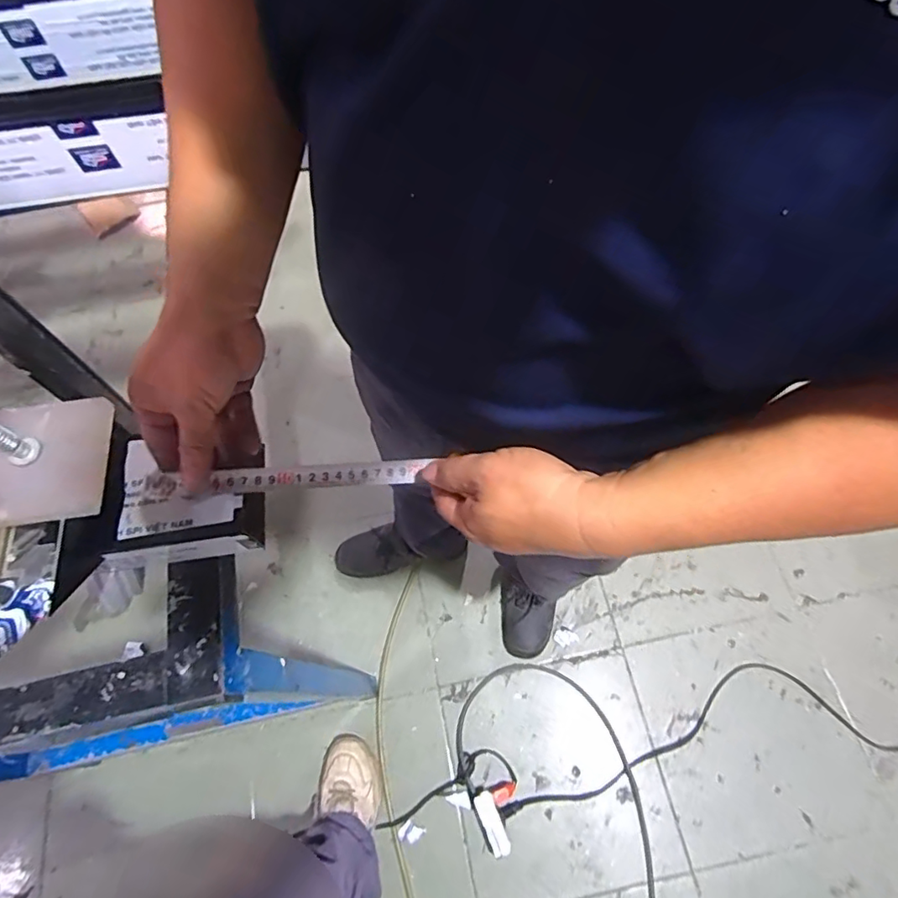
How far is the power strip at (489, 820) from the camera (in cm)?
104.1
